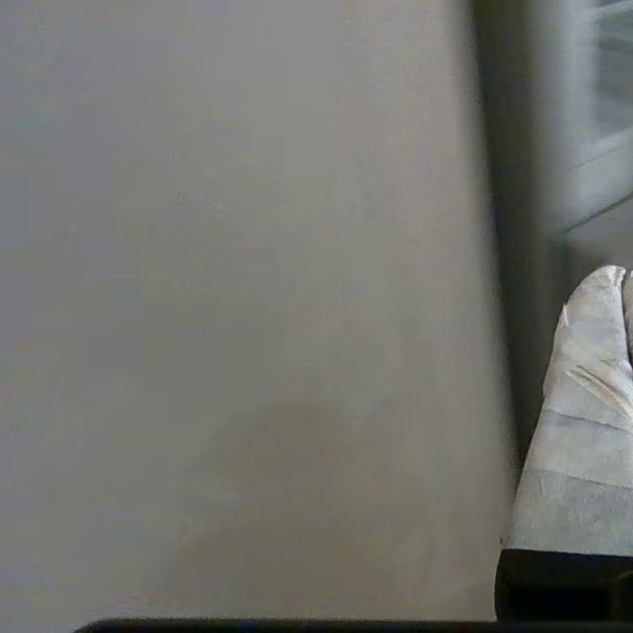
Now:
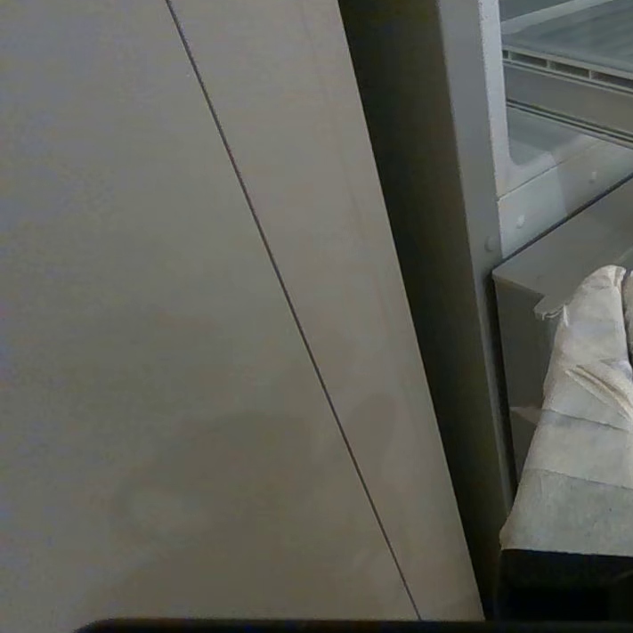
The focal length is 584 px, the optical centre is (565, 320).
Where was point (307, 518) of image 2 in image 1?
[379, 452]
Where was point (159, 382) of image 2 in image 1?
[275, 307]
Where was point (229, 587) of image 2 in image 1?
[310, 504]
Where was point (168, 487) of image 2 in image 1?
[273, 402]
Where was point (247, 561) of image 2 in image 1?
[327, 483]
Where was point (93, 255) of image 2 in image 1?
[238, 189]
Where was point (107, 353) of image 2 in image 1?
[239, 276]
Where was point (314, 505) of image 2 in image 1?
[386, 441]
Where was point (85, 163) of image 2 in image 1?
[241, 111]
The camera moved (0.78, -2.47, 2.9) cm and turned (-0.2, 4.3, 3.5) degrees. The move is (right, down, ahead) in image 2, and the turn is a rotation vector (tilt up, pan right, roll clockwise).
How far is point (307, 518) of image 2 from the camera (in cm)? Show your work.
Match in image 1: (379, 452)
Lens distortion: small
Without the rotation = (379, 452) rotated by (0.2, -4.3, -3.5) degrees = (338, 466)
Shift in y = 466 − 518 = -52 px
Pixels from centre = 466 − 320 = 146 px
Depth = (focal length × move down − pixels from centre × move ahead) ÷ shift = (584 × (-2.47) − 146 × 2.9) ÷ (-52) = (-1442.48 − 423.4) ÷ (-52) = -1865.88 ÷ (-52) = 35.9 cm
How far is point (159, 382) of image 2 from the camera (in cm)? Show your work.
Match in image 1: (275, 307)
Lens distortion: small
Without the rotation = (275, 307) rotated by (0.2, -4.3, -3.5) degrees = (218, 324)
Shift in x = 218 − 159 = 59 px
Pixels from centre = 218 − 565 = -347 px
Depth = (focal length × move right − pixels from centre × move ahead) ÷ shift = (584 × 0.78 − (-347) × 2.9) ÷ 59 = (455.52 − (-1006.3)) ÷ 59 = 1461.82 ÷ 59 = 24.8 cm
